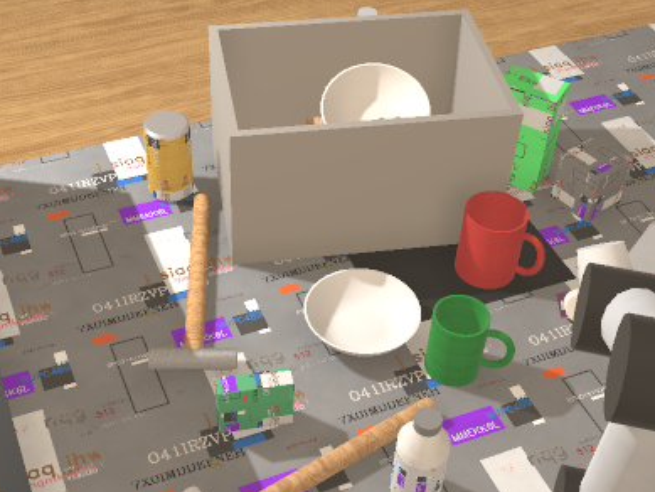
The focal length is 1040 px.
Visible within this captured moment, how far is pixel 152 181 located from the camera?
4.965ft

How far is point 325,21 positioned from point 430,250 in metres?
0.359

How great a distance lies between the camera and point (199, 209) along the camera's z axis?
148.5 cm

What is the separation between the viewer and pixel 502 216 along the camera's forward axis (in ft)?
4.736

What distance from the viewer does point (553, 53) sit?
6.147 ft

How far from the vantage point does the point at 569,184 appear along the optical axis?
1.536 m

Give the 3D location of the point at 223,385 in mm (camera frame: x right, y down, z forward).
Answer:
(-120, 159, 1192)

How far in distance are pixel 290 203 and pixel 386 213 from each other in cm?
13.7

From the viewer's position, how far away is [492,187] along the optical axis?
1.433 m

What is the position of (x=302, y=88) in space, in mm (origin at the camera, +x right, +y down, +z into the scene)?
(-38, -235, 1566)

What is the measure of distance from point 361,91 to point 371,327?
1.153 feet

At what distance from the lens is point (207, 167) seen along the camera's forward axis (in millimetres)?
1596

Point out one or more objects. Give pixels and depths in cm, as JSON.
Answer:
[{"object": "hammer", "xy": [283, 491], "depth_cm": 114.9}, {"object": "bottle", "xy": [420, 460], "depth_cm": 110.6}, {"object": "box", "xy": [255, 400], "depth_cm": 120.3}]

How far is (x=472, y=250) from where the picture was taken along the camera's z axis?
55.03 inches
